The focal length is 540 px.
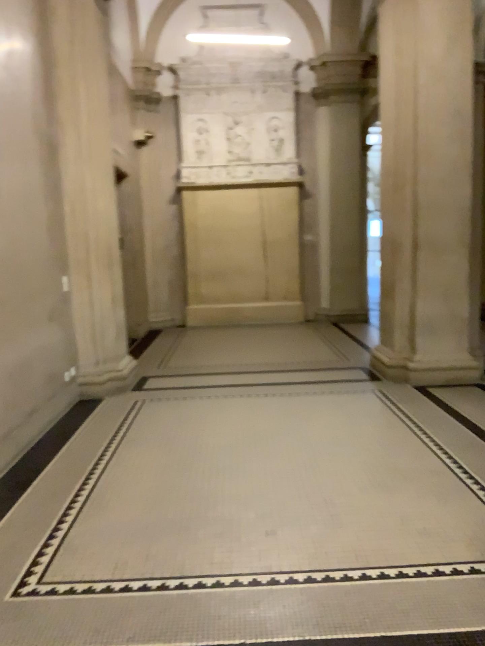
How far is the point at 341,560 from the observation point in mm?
2471

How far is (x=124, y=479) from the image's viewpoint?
344 centimetres

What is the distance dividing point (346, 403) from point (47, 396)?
2601 millimetres

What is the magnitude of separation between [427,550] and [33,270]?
3.45 meters

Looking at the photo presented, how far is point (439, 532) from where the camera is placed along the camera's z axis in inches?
105

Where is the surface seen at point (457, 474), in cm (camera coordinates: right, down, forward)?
(130, 94, 332)

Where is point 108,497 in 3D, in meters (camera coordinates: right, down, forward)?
(-0.80, 1.04, 3.21)

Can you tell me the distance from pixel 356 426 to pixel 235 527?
176 cm

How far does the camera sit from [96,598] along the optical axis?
7.50 ft

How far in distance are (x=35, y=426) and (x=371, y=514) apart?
2684 mm

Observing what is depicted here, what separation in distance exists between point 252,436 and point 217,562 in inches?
65.7

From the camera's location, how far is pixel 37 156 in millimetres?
4656

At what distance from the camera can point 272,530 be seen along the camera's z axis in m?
2.76

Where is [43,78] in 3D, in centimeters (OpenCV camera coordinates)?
(-180, -218, 488)

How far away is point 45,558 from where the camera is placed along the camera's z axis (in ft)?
8.54

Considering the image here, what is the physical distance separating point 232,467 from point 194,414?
1220 millimetres

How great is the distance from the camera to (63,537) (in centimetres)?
278

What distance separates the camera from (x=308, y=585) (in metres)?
2.31
